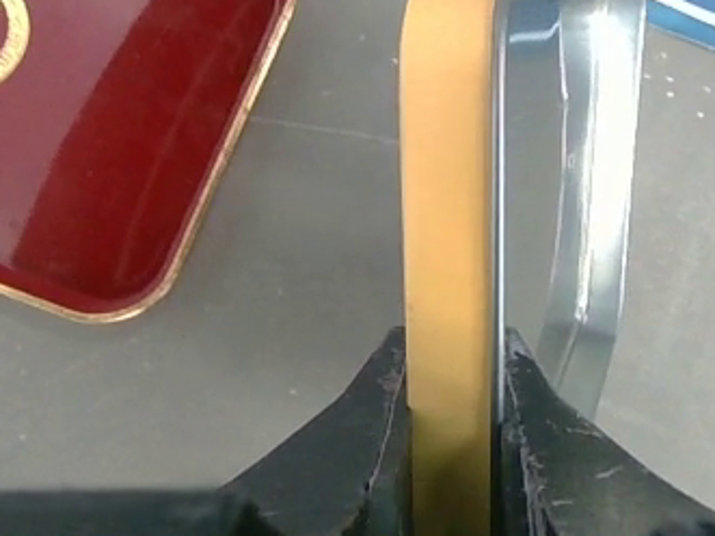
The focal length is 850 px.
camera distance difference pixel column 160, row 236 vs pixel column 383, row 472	24.4 cm
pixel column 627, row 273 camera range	33.6 cm
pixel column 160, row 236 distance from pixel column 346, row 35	11.0 cm
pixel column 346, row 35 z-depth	34.7 cm
